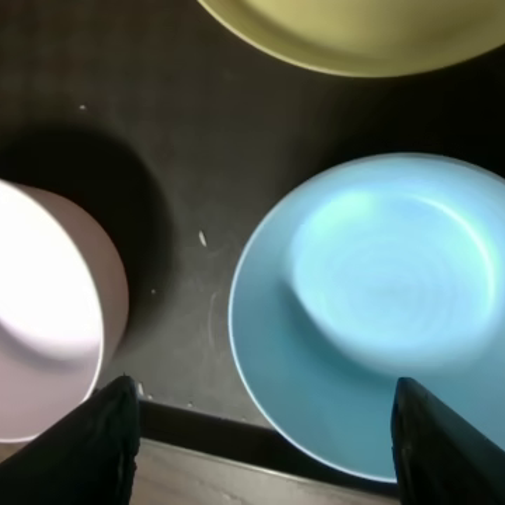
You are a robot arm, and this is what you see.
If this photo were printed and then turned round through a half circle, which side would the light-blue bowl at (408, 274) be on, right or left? Left
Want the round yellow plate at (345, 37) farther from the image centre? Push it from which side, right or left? Left
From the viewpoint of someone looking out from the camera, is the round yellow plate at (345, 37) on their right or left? Right
